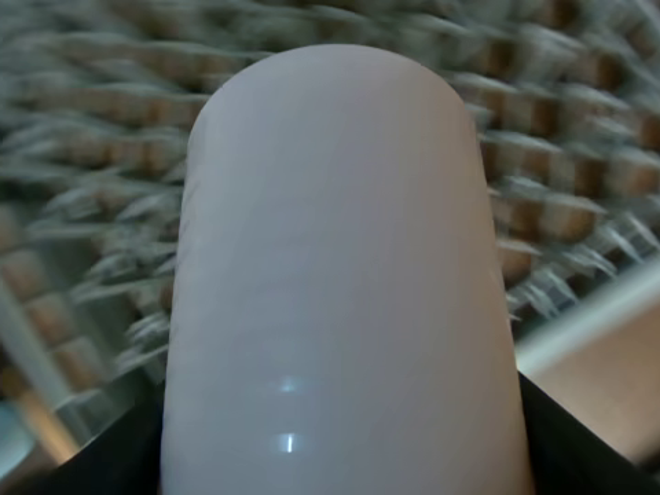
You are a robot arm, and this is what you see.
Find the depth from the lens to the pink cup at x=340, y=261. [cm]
Depth: 6.7 centimeters.
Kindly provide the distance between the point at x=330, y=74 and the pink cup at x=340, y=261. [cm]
Roughly 3.4 centimeters in a straight line.
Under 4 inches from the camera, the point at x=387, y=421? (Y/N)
Y
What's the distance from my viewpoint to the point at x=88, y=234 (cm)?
Close to 38.6 centimeters.
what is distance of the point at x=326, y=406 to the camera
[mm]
It's roughly 61 millimeters from the lens.
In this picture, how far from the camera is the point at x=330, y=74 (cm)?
That's 7.7 centimeters.
